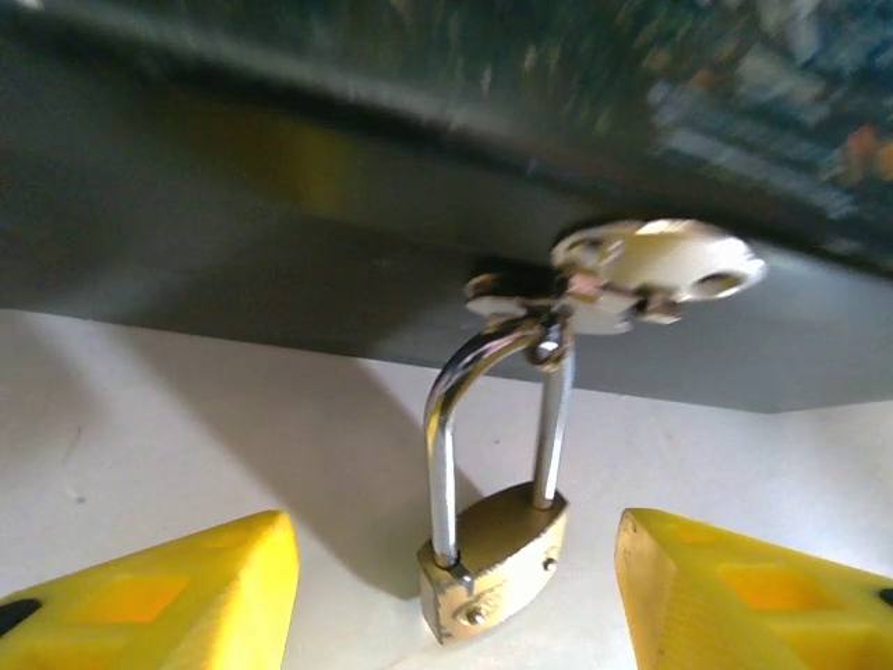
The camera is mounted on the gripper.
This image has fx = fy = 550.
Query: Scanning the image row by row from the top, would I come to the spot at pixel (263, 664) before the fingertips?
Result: no
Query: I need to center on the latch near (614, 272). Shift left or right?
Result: right
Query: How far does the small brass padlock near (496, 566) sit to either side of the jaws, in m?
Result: right: 0.007 meters
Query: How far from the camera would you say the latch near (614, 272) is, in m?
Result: 0.056 meters
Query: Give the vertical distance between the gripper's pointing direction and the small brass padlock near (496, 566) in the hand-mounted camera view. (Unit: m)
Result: down: 0.005 meters
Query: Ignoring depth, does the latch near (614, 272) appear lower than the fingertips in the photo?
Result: no
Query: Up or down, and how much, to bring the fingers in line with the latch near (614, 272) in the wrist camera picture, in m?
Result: up: 0.053 meters
